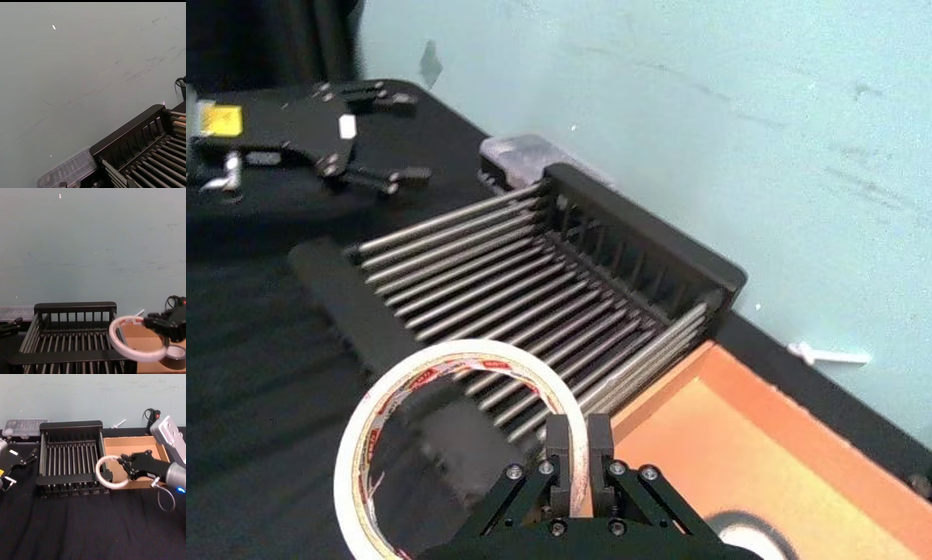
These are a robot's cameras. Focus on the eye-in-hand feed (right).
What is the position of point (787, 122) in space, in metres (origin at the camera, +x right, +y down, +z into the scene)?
(0.185, -0.136, 0.375)

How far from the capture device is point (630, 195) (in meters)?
0.531

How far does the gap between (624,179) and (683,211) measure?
0.085 meters

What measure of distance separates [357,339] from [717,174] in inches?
13.71

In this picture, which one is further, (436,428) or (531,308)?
(531,308)

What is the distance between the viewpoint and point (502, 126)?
675 millimetres

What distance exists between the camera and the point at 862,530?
1.003ft

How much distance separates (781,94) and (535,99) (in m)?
0.327

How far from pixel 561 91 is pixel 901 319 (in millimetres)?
429

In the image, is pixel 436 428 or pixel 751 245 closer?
pixel 436 428

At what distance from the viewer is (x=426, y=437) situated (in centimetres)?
21.8

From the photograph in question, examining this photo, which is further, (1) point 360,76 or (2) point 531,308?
(1) point 360,76

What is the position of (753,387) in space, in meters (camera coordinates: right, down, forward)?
(0.145, 0.076, 0.347)

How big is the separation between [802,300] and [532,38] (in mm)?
440

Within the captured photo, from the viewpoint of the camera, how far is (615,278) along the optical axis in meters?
0.437

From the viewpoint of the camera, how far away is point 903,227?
337mm

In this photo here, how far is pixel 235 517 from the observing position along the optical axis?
0.256 meters

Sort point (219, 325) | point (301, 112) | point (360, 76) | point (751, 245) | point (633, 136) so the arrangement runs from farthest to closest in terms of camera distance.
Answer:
point (360, 76) → point (633, 136) → point (751, 245) → point (219, 325) → point (301, 112)

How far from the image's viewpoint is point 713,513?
0.299 m

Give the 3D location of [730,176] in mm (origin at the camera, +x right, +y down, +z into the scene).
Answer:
(158, -103, 429)

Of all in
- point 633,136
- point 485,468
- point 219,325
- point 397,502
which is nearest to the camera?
point 485,468

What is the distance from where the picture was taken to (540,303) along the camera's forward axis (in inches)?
16.03

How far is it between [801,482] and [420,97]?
763 millimetres
